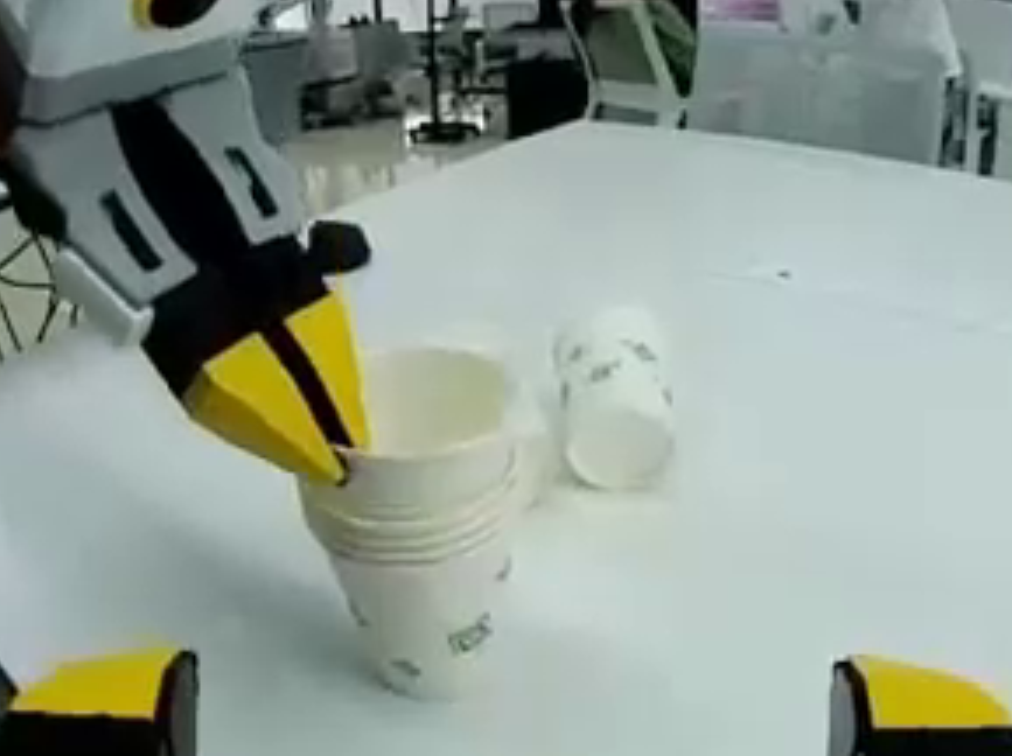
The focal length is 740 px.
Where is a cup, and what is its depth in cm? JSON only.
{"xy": [618, 404], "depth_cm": 34.8}
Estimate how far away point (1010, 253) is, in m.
0.673
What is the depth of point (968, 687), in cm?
8.0
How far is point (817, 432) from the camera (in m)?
0.403
